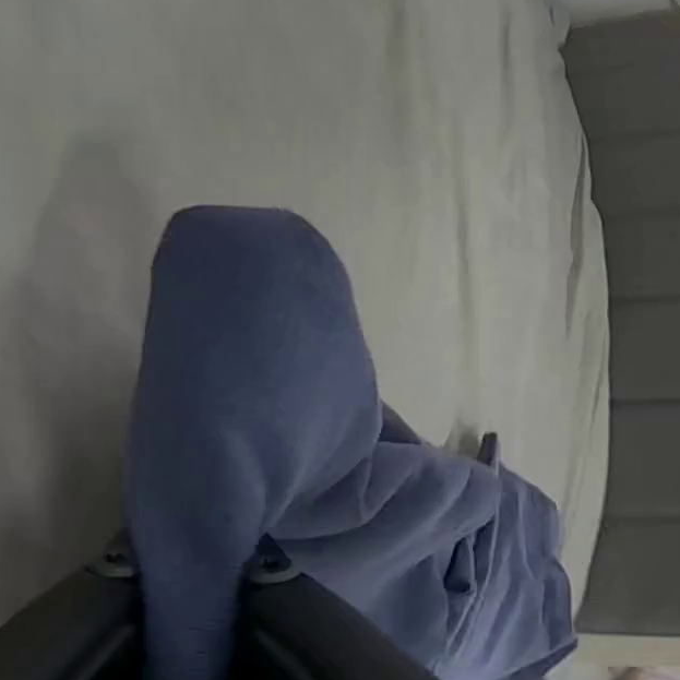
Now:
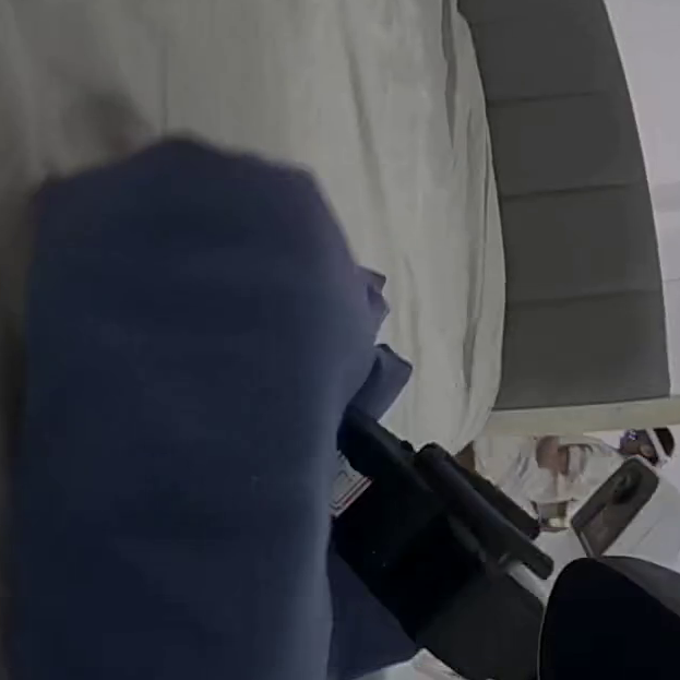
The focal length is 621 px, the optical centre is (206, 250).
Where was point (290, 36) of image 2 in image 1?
[388, 161]
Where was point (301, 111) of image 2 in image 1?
[394, 246]
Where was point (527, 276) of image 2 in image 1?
[628, 488]
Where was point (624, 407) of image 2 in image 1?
out of view
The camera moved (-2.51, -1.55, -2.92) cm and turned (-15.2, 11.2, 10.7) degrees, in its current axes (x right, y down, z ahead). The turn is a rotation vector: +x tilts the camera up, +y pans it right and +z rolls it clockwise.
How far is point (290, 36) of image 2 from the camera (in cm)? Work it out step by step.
In image 1: (388, 161)
Lens distortion: too large to triangulate
Depth ≈ 27.5 cm
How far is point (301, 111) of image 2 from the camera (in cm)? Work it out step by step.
In image 1: (394, 246)
Lens distortion: small
Without the rotation = (394, 246) rotated by (15.2, -11.2, -10.7) degrees = (253, 57)
Disparity in y = 57 − 111 = -54 px
Pixels from centre = 57 − 250 = -193 px
Depth = (focal length × move down − pixels from centre × move ahead) / disparity = (621 × (-1.55) − (-193) × (-2.92)) / (-54) = (-962.55 − 563.56) / (-54) = -1526.11 / (-54) = 28.3 cm
